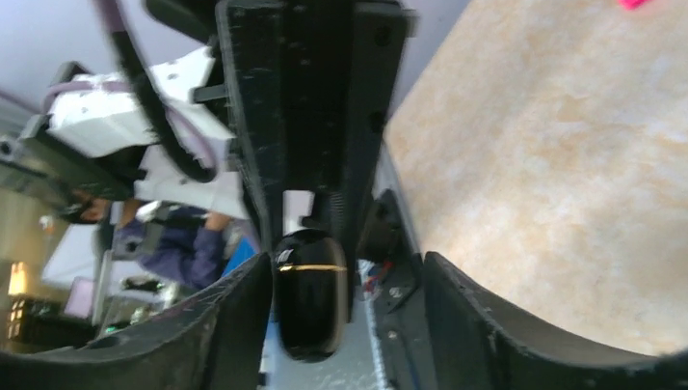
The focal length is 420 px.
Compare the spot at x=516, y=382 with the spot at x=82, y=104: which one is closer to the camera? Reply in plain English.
The closer one is the spot at x=516, y=382.
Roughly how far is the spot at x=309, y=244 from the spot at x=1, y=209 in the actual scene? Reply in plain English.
They're about 490.2 centimetres apart.
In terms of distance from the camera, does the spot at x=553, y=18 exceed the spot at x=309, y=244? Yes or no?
yes
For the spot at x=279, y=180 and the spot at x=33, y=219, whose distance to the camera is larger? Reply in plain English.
The spot at x=33, y=219 is further away.
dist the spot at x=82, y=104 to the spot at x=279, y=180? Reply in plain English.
Close to 30.2 centimetres.
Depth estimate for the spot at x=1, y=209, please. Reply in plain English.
The spot at x=1, y=209 sits about 389.8 centimetres away.
